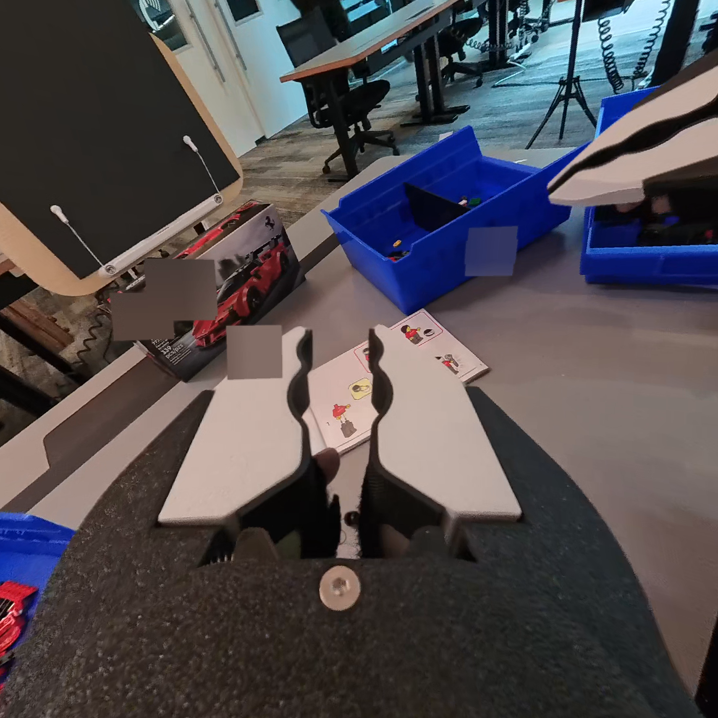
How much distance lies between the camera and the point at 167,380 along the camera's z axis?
50.9 centimetres

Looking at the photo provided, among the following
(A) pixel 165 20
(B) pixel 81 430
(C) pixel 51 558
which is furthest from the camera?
(A) pixel 165 20

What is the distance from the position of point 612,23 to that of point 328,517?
16.284 ft

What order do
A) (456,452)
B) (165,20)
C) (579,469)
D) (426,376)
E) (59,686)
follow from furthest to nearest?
(165,20), (579,469), (426,376), (456,452), (59,686)

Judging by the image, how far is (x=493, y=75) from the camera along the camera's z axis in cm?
334.6

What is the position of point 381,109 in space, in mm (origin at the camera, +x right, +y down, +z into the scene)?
(239, -2847, 3828)

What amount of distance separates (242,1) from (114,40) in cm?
526.6

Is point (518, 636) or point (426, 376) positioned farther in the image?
point (426, 376)

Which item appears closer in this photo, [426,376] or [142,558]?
[142,558]

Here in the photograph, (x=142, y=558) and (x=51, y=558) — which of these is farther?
(x=51, y=558)

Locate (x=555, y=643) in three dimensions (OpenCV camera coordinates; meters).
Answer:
(0.025, 0.037, 0.046)

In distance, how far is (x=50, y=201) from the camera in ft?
1.326

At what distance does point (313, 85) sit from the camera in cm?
234.5

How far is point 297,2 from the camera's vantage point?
276.0 cm

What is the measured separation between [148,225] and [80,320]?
2683 millimetres

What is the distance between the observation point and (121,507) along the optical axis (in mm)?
63

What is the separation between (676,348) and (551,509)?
362 millimetres

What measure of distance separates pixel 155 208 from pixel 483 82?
159.15 inches

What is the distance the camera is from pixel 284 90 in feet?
14.936

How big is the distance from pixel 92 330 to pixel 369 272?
261.0 centimetres

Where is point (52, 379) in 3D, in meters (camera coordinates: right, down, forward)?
(-1.892, 0.124, 1.980)

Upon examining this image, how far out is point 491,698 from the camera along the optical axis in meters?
0.042

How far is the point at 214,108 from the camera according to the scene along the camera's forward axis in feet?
13.231
